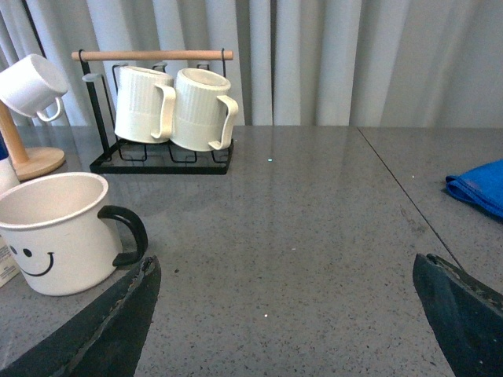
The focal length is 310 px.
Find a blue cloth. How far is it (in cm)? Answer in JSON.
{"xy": [480, 187], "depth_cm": 40.6}
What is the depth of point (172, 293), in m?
0.292
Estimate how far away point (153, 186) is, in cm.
47.1
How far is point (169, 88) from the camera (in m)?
0.426
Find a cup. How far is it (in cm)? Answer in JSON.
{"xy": [55, 232], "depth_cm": 24.8}
